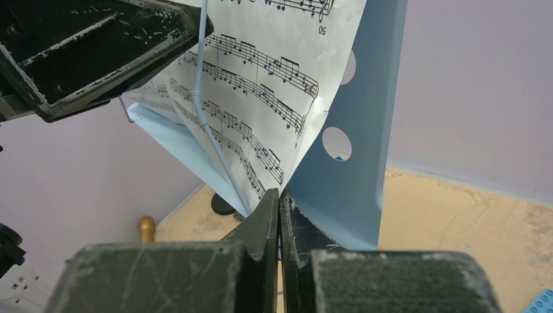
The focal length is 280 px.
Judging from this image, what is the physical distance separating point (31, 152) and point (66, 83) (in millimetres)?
669

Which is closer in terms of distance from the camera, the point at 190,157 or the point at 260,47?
the point at 260,47

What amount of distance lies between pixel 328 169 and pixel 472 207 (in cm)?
68.3

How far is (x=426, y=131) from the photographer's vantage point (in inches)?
28.92

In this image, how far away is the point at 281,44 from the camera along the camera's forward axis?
0.131 metres

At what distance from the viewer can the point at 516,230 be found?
610 mm

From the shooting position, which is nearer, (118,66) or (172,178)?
(118,66)

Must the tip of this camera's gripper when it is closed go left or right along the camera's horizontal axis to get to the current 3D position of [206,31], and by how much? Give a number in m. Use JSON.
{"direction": "left", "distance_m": 0.038}

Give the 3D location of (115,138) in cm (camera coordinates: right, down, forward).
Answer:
(-45.2, -6.0, 76.6)

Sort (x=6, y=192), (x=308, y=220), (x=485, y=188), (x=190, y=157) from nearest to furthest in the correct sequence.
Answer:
(x=308, y=220)
(x=190, y=157)
(x=6, y=192)
(x=485, y=188)

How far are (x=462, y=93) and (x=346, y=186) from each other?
62.2 cm

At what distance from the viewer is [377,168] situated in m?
0.144

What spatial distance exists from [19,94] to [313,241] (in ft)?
0.502

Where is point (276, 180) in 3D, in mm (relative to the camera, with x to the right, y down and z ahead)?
(-3, 11, 152)

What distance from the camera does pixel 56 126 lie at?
0.653 m

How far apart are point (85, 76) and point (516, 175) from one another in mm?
841

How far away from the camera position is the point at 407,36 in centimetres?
63.3

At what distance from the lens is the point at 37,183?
65.0 centimetres

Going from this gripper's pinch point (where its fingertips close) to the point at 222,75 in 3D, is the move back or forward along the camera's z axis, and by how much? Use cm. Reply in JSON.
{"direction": "forward", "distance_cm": 3.0}

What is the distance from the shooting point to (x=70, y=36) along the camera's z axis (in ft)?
0.437

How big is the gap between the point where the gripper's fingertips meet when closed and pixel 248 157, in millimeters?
46

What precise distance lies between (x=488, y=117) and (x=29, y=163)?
1036 millimetres

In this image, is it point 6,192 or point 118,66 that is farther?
point 6,192

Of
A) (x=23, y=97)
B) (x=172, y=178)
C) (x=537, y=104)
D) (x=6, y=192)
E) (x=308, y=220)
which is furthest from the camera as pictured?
(x=172, y=178)

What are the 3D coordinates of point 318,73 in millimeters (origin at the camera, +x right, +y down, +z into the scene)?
(15, -36, 118)

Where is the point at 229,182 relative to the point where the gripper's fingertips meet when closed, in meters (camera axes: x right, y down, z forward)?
(-0.038, -0.010, 0.067)

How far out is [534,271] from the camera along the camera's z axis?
543 millimetres
